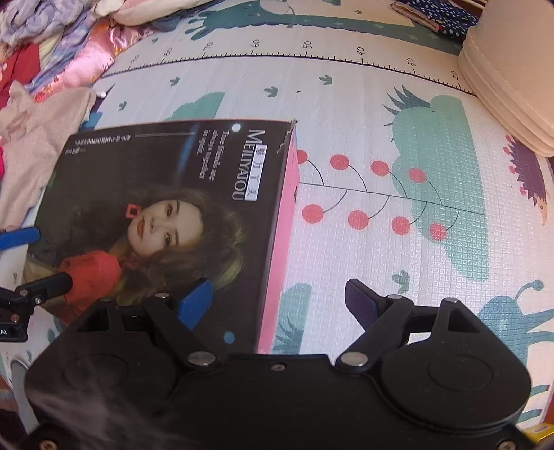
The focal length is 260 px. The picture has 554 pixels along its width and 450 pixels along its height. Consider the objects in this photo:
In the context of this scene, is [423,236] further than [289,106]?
No

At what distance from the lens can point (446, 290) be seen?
24.7 cm

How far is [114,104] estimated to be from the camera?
0.400 meters

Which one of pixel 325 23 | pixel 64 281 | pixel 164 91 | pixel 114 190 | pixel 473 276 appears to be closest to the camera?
pixel 64 281

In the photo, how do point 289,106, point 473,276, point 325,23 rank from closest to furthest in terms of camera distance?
point 473,276
point 289,106
point 325,23

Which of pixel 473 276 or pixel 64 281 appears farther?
pixel 473 276

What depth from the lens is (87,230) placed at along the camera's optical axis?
0.608 ft

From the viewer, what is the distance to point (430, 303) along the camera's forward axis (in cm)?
24.5

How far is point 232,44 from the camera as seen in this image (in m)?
0.418

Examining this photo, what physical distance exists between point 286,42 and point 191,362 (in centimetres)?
52.3

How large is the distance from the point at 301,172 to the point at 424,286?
0.653 ft

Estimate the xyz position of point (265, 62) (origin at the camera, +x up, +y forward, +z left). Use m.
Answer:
(0.283, 0.387, 0.023)

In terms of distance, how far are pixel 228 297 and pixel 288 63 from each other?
0.394 meters

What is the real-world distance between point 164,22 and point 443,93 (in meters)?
0.661

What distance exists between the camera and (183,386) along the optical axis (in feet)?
0.150

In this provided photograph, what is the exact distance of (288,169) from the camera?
0.201m

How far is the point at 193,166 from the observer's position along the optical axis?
0.633 ft

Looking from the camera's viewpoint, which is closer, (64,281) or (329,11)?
(64,281)

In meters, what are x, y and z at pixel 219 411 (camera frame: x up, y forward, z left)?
(-0.037, 0.040, 0.012)

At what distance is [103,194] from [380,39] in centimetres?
54.8

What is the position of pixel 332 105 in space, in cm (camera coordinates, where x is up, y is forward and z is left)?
(17.3, 34.2, -7.8)

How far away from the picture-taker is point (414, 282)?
25.5 centimetres

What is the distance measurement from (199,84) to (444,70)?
469mm
